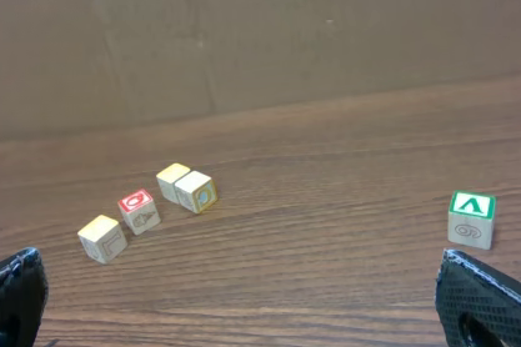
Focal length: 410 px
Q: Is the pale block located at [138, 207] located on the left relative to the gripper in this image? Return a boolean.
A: True
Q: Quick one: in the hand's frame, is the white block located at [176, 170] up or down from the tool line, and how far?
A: You'd move 16.8cm down.
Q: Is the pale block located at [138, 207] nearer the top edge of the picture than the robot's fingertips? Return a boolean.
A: True.
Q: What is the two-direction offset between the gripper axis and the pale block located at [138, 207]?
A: You'd move 10.4cm left and 17.7cm down.
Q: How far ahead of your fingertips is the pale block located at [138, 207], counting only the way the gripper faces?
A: The pale block located at [138, 207]: 26.5cm.
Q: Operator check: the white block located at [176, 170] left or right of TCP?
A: Should be left.
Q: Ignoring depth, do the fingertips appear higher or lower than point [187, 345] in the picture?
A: In the picture, the fingertips appear higher than point [187, 345].
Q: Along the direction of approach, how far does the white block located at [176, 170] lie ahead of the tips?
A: About 32.3cm along the axis.
